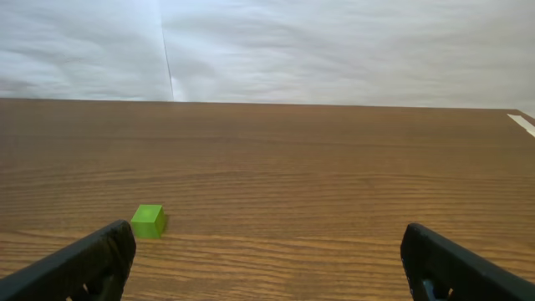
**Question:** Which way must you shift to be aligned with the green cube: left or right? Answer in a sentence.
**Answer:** I'd say left.

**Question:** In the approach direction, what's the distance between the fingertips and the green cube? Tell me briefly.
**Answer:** 15.4 centimeters forward.

